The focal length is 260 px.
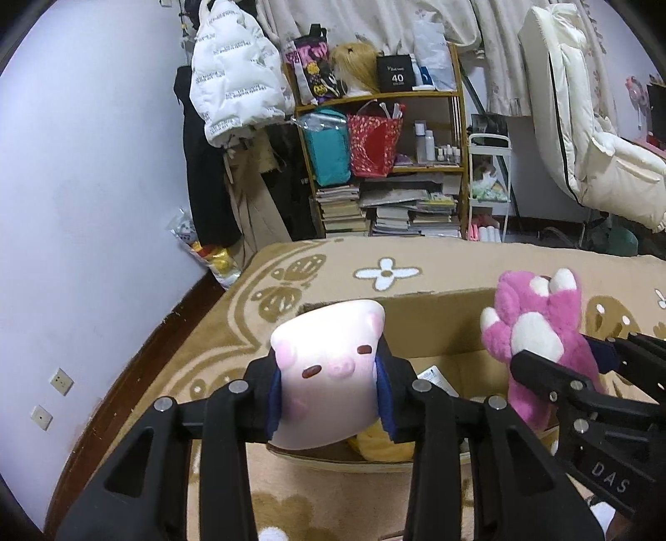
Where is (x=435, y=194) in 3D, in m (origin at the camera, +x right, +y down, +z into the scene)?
(0.484, -0.350, 1.066)

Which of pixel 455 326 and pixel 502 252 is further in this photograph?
pixel 502 252

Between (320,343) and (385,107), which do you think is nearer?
(320,343)

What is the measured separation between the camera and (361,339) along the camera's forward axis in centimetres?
9.3

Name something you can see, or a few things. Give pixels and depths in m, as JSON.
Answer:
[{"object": "plush paw", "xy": [537, 329], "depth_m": 0.105}, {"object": "white squishy pig toy", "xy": [329, 366], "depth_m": 0.083}, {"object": "open cardboard box", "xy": [437, 304], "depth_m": 0.229}, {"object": "wooden shelf", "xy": [431, 168], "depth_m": 0.952}]

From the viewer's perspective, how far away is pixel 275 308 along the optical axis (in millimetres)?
439

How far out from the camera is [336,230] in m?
1.199

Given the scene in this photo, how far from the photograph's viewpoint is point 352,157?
3.117 feet

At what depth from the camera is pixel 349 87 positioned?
879mm

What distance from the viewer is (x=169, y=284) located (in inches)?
41.50

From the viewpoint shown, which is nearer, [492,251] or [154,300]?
[492,251]

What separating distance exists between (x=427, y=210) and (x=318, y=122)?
0.609 m

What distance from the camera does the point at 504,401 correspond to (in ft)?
0.195

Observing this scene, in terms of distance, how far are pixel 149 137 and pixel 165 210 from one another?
36.9cm

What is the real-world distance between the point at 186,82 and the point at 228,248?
2.507 ft

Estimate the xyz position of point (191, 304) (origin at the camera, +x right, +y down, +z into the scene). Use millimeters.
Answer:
(-702, 164, 1168)

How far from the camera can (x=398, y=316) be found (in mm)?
243

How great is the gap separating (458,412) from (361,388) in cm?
3.6
